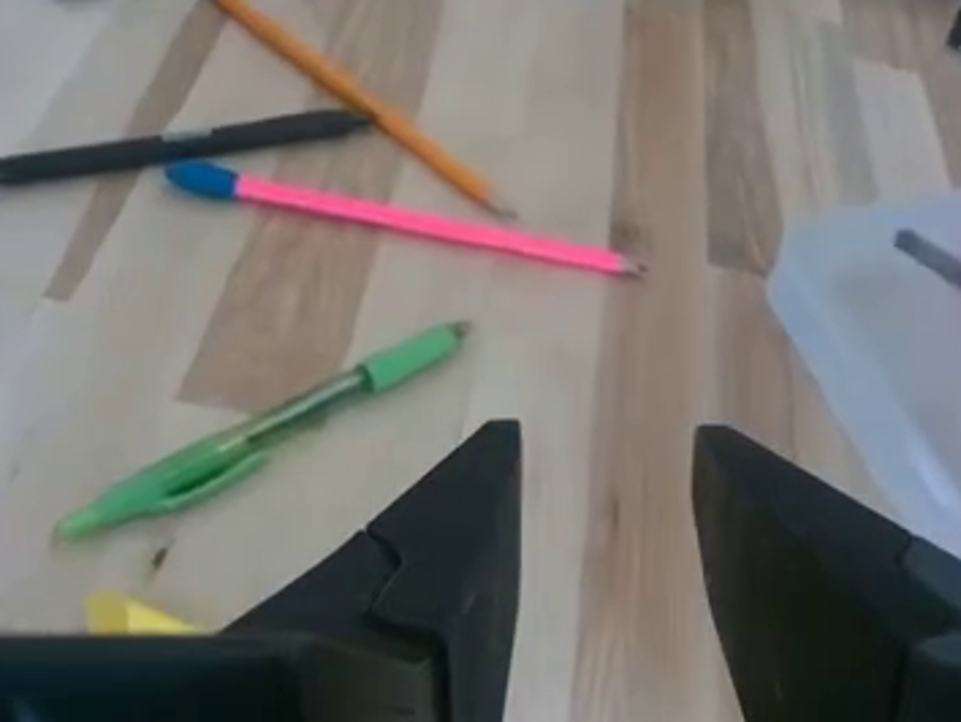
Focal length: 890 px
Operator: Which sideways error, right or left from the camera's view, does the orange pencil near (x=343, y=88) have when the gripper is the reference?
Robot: left
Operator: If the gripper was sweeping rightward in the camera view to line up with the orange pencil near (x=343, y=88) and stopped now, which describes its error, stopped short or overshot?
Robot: overshot
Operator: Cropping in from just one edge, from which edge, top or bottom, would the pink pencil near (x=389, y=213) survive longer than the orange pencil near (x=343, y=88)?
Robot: top
